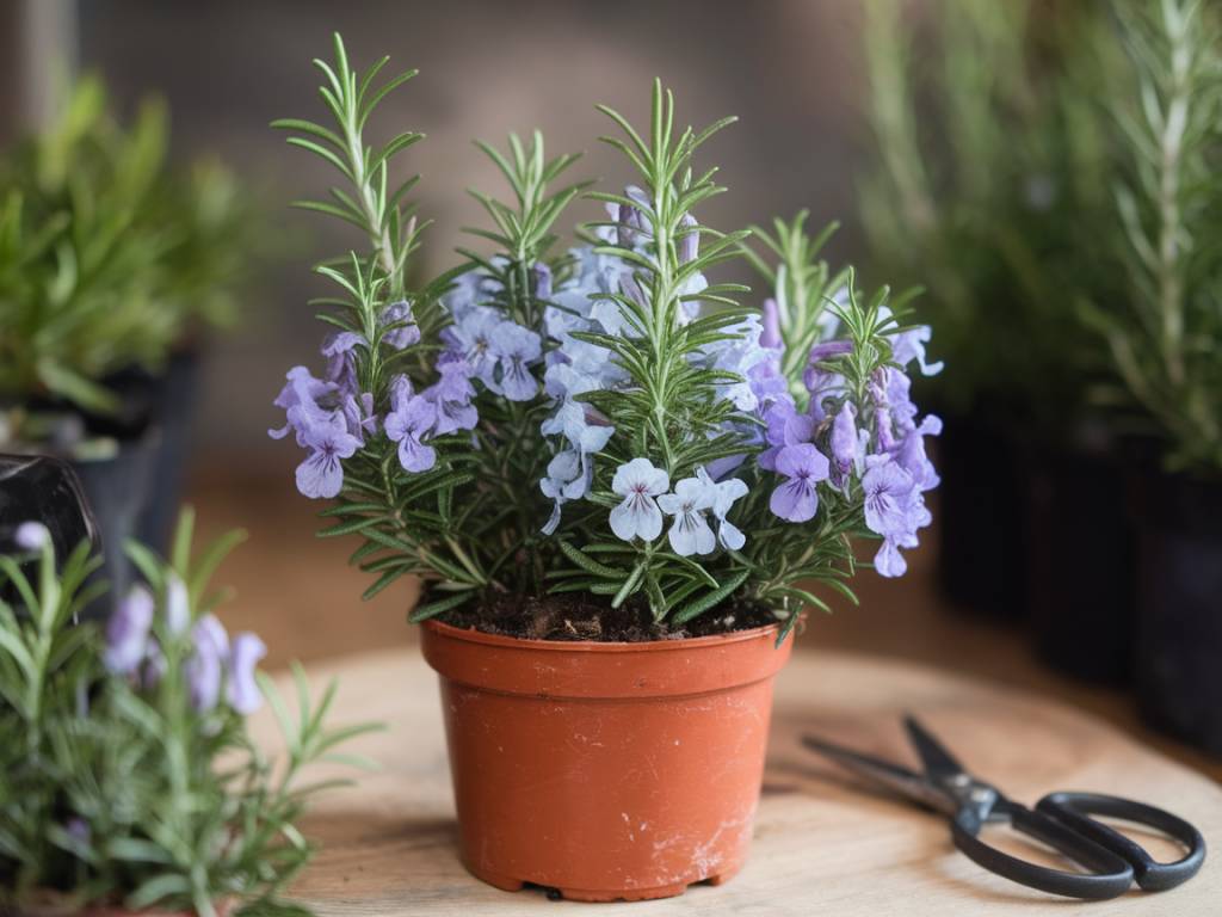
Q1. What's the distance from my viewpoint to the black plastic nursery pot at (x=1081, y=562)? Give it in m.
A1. I'd say 1.208 m.

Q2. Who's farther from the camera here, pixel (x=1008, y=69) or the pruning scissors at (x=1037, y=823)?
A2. Pixel (x=1008, y=69), by depth.

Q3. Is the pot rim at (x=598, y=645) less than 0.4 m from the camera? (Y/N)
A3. N

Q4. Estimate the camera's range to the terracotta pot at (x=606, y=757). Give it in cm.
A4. Estimated at 70.5 cm.

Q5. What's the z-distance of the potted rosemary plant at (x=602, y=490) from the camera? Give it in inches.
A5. 27.2 in from the camera.

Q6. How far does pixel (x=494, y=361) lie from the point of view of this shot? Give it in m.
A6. 0.710 m, roughly.

